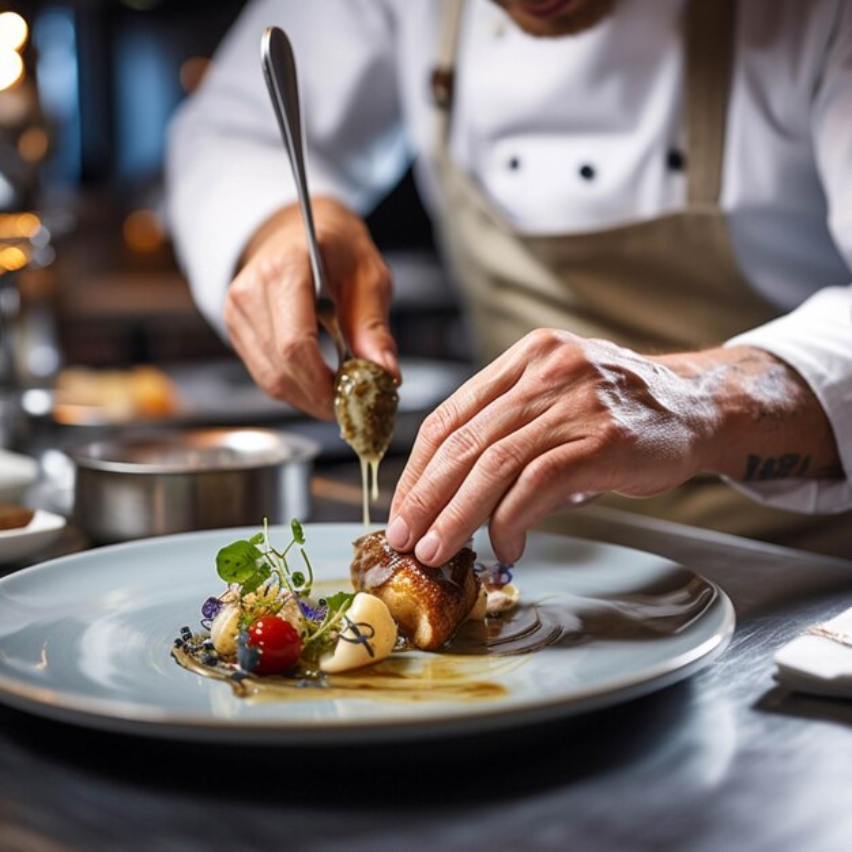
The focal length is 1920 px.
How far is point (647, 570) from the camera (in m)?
0.896
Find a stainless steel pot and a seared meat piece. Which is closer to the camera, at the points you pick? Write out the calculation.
Stainless steel pot: at (191, 481), depth ≈ 100.5 cm
Seared meat piece: at (417, 588), depth ≈ 82.5 cm
Compare the depths: 82.5 < 100.5
Answer: seared meat piece
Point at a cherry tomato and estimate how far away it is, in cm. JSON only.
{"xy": [271, 647], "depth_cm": 76.3}
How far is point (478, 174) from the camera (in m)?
1.354
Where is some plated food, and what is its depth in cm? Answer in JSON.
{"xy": [334, 618], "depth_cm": 80.1}
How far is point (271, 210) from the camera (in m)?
1.248
